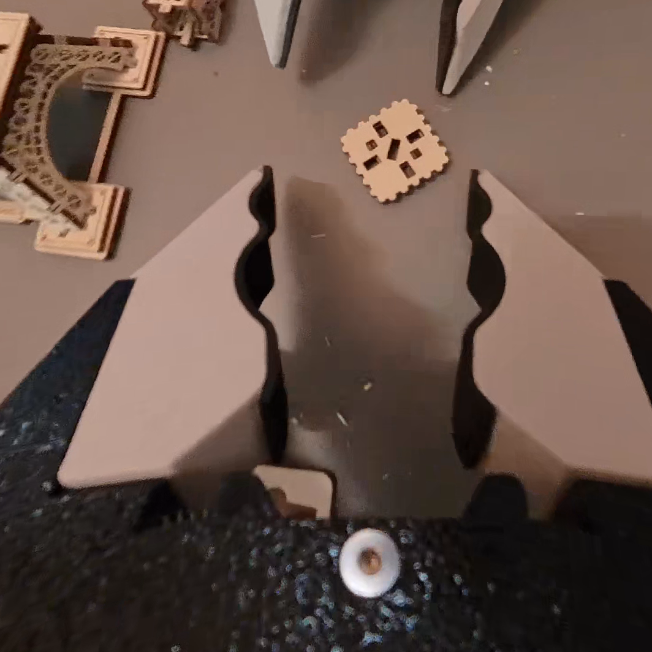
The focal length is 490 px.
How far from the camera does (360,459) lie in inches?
6.16

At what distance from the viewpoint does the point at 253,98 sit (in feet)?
0.537

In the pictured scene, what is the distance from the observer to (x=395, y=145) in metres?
0.153

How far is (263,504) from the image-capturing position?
65 mm

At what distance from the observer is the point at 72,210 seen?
0.530ft

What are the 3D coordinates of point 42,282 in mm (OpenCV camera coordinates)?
(-93, -18, 176)

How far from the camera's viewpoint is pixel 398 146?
153mm

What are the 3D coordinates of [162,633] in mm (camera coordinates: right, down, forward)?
(-14, 26, 54)

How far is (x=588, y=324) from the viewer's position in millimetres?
81

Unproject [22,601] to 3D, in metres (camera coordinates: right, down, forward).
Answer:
(-0.030, 0.026, 0.061)

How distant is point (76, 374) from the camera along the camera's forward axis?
0.267 ft

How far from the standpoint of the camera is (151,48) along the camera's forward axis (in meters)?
0.165
